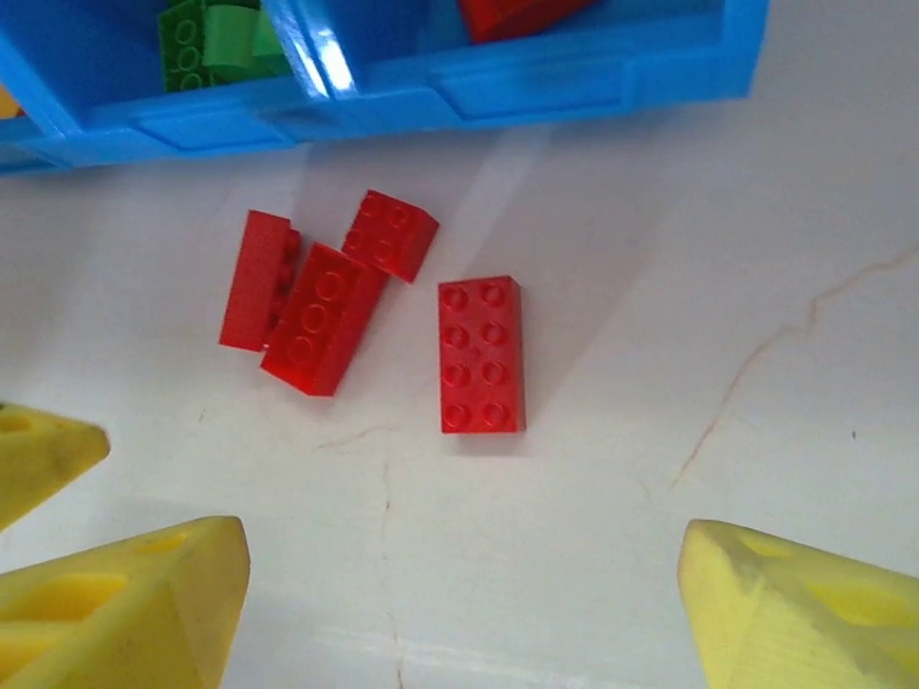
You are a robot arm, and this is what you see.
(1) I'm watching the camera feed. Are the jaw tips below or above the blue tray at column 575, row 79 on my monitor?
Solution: Below
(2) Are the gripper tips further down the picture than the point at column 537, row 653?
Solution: No
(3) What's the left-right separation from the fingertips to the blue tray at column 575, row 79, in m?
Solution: Right: 0.039 m
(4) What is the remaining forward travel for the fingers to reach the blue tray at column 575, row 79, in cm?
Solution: 15.4 cm
